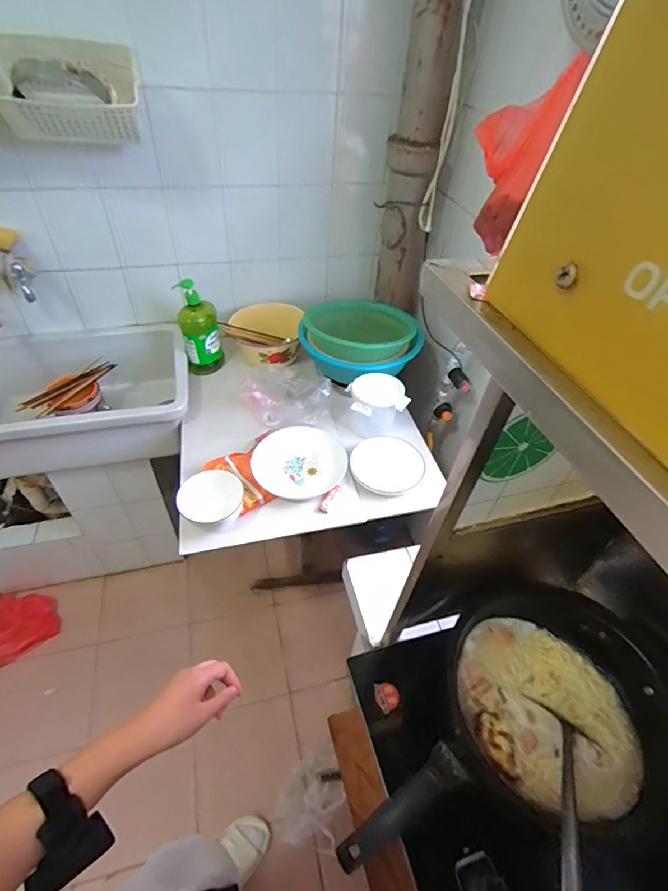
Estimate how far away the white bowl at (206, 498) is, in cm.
93.3
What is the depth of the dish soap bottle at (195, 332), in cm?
126.1
